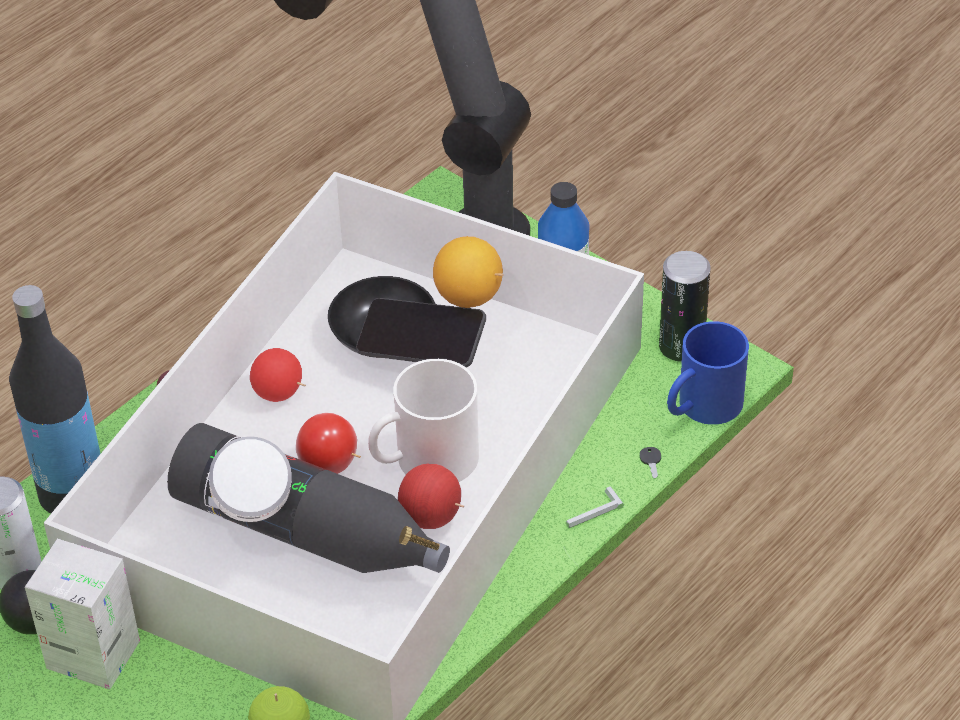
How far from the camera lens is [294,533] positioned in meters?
2.35

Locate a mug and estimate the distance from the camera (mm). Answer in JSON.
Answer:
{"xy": [711, 374], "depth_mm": 2457}

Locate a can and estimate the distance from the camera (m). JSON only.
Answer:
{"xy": [250, 479], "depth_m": 2.308}

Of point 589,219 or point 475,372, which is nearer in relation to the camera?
point 475,372

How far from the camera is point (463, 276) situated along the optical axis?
2.48 m

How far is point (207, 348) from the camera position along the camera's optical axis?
97.51 inches

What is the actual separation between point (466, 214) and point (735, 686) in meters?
0.81

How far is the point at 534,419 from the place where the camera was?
252.2 cm

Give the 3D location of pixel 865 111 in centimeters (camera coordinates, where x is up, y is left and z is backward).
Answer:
(43.1, -66.9, -388.4)

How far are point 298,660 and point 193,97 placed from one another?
1.91 metres

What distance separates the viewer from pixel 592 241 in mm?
3668

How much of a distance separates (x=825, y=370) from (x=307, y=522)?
1.34m

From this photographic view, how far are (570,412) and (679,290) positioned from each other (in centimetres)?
19.6

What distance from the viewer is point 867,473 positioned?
10.852 ft

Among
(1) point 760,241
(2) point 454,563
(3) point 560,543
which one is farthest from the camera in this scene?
(1) point 760,241

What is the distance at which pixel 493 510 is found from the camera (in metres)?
2.29

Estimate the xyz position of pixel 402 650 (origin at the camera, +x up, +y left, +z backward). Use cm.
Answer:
(-28.2, 7.5, -217.1)

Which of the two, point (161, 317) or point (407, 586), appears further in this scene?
point (161, 317)

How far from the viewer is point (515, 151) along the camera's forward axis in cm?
382.9
